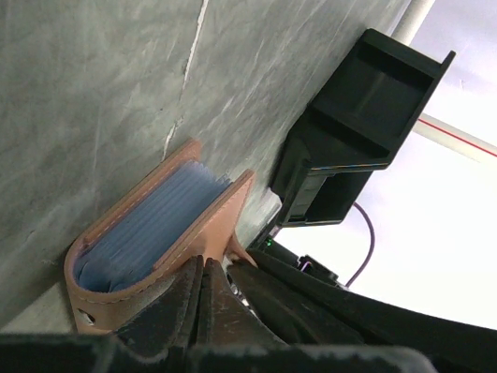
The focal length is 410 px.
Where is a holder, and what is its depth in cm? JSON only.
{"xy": [355, 122], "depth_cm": 31.4}
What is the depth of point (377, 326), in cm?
16.1
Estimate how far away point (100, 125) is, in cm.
9.5
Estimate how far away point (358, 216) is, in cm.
83.3
